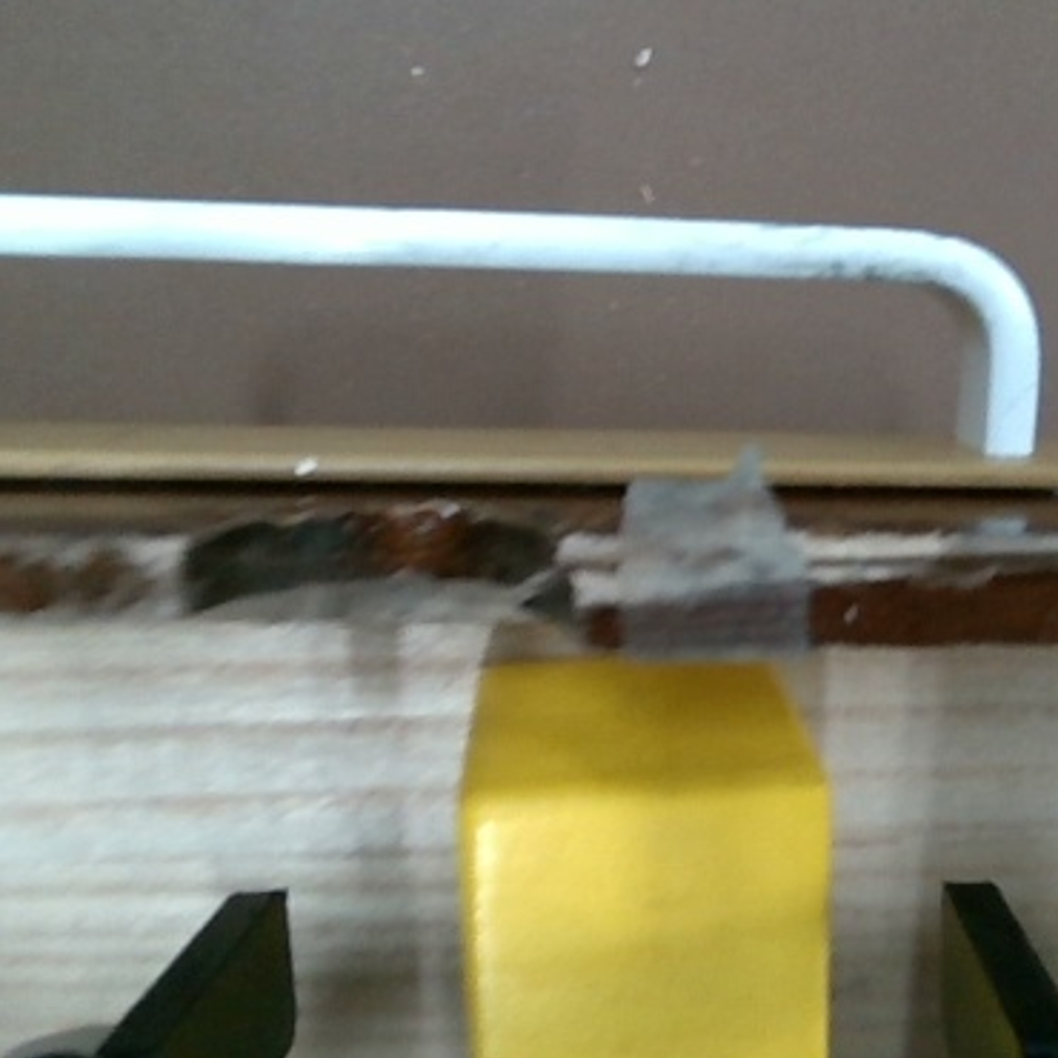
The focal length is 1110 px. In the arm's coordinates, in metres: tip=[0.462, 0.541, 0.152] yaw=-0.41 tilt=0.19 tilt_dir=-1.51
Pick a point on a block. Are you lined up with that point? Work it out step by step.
Block: pixel (641, 887)
Going straight down, the gripper lands at: (617, 904)
Gap right in the picture ~ 0.003 m
Gap up in the picture ~ 0.019 m
Picture right, in the arm's axes = (cos(yaw), sin(yaw)) = (cos(-0.41), sin(-0.41)) = (0.917, -0.399)
Picture up, in the arm's axes = (-sin(yaw), cos(yaw)) = (0.399, 0.917)
Move = gap right * picture right + gap up * picture up = 0.003 * (0.917, -0.399) + 0.019 * (0.399, 0.917) = (0.010, 0.016) m
Goal = tip + move = (0.462, 0.541) + (0.010, 0.016) = (0.472, 0.557) m
Length of the move = sqrt(0.010**2 + 0.016**2) = 0.019 m
Lined up (within 0.02 m)? 0.019 < 0.02, so yes
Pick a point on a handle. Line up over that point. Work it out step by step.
Handle: pixel (398, 238)
Going straight down, the gripper lands at: (617, 904)
Gap right in the picture ~ -0.025 m
Gap up in the picture ~ 0.096 m
Picture right, in the arm's axes = (cos(yaw), sin(yaw)) = (cos(-0.41), sin(-0.41)) = (0.917, -0.399)
Picture up, in the arm's axes = (-sin(yaw), cos(yaw)) = (0.399, 0.917)
Move = gap right * picture right + gap up * picture up = -0.025 * (0.917, -0.399) + 0.096 * (0.399, 0.917) = (0.015, 0.098) m
Goal = tip + move = (0.462, 0.541) + (0.015, 0.098) = (0.477, 0.639) m
Length of the move = sqrt(0.015**2 + 0.098**2) = 0.099 m
Lined up before moving (within 0.02 m)? 0.099 >= 0.02, so no
